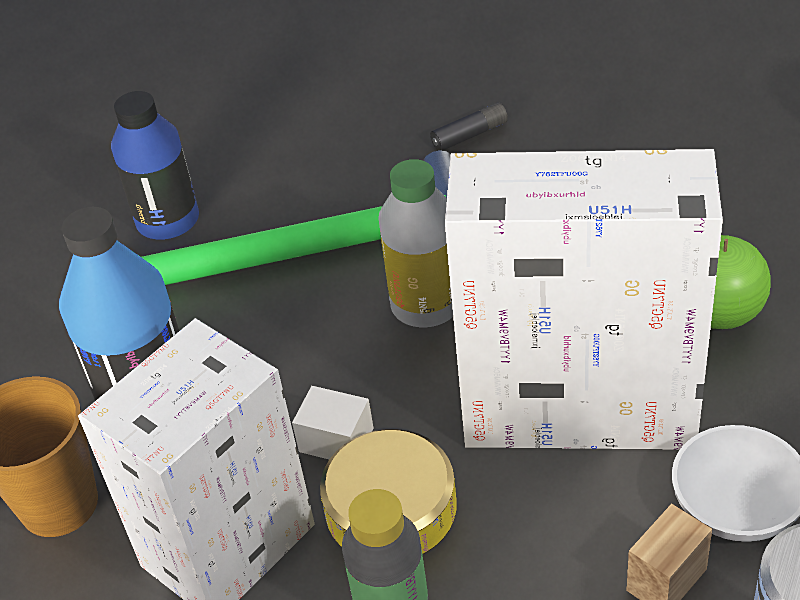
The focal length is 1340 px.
Query: Distance of pixel x=471, y=77 from camera < 2 meters? Write 1 for yes and 0 for no.
Result: 1
Query: Work out how far the bowl at x=739, y=482 is from the bottle at x=416, y=246. In metres, please.
Result: 0.264
Query: Estimate the camera's range to the bottle at x=416, y=246. In metres, please.
Result: 0.919
Query: Please estimate how far pixel x=93, y=439 lies from the block at x=330, y=421. In metres, please.
Result: 0.181
